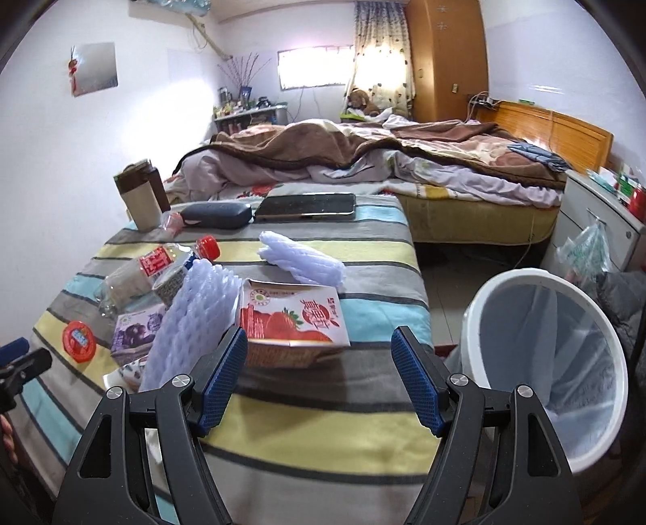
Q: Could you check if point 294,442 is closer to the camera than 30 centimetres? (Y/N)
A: Y
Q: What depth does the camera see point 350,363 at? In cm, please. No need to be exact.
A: 17
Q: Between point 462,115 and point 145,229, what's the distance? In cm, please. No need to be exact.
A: 229
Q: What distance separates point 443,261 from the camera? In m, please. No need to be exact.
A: 1.02
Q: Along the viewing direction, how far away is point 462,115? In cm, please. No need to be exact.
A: 154
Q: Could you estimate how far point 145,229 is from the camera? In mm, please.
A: 402
